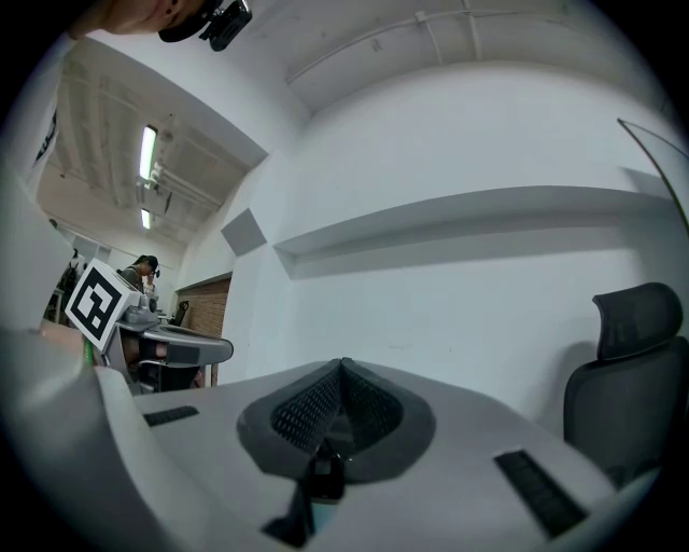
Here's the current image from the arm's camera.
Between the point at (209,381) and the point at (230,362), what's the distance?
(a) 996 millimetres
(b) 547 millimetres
a

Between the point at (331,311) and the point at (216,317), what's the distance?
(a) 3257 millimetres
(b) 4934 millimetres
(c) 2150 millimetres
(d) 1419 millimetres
d

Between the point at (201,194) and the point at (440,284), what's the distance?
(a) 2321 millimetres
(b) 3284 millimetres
b

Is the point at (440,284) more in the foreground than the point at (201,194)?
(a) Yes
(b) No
a

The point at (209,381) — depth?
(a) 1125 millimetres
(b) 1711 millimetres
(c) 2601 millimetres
a

